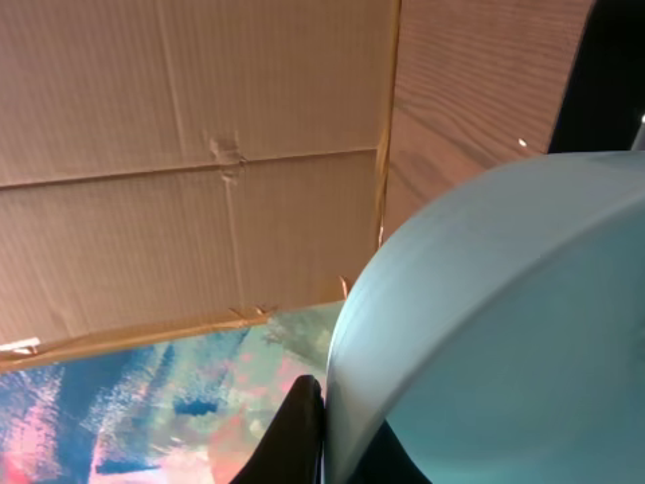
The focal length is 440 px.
Given the gripper's current pointing direction, how far ahead of the fingertips is the light-blue cup @ (565, 421) (centimeters)?
Answer: 2.3 centimeters
Should the end effector go left or right so it's aligned with the light-blue cup @ (565, 421)?
Answer: Right
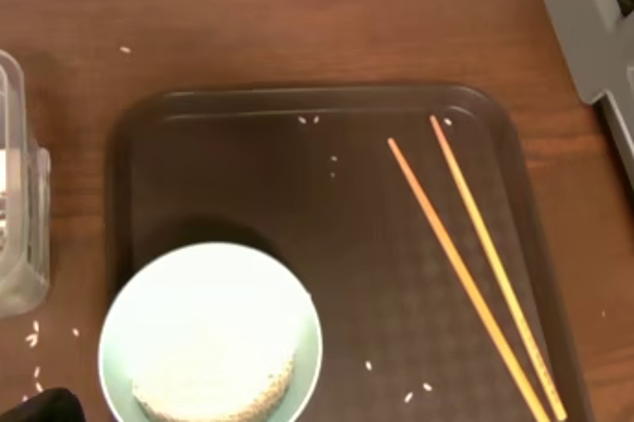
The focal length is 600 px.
Given the gripper's current pointing direction, how far ahead of the fingertips is the brown serving tray @ (257, 168) (centimeters)?
Answer: 32.1 centimeters
Should the end effector go left or right so it's aligned with the light-blue cup @ (216, 277)?
Answer: Left
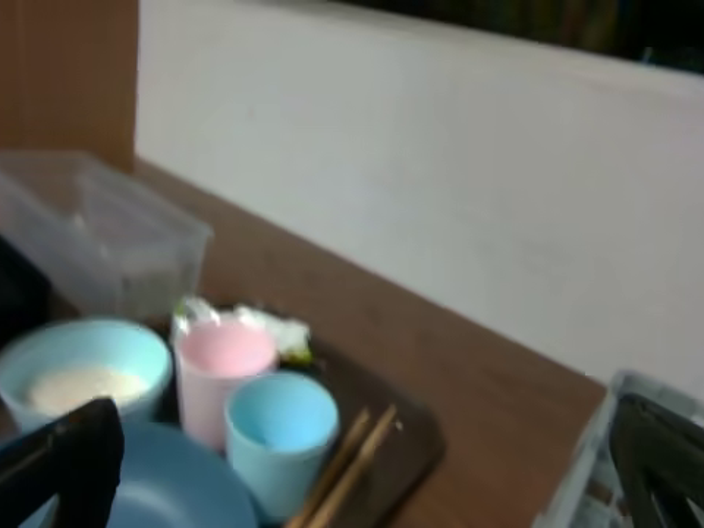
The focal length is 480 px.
Given the gripper's current pointing direction, how far ahead of the fingertips is the light-blue cup @ (280, 411) (centimeters)?
Answer: 20.9 centimeters
Should the end effector go left or right so it's aligned with the light-blue cup @ (280, 411)?
Answer: Left
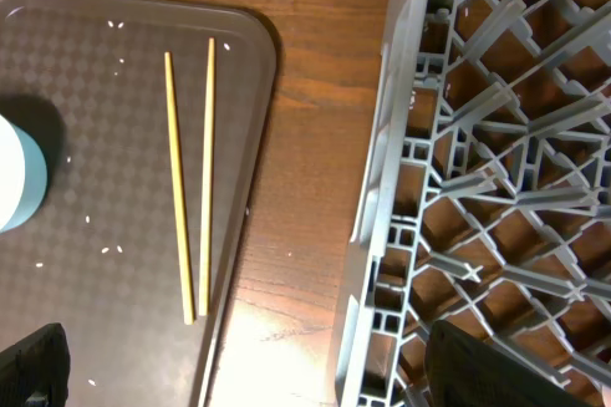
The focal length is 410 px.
Given the gripper's current pointing direction, how far ahead of the fingertips is the brown serving tray @ (70, 46) (centimeters)?
Answer: 33.6 centimeters
Should the end effector go left or right so it's aligned with the brown serving tray @ (70, 46)?
Answer: Left
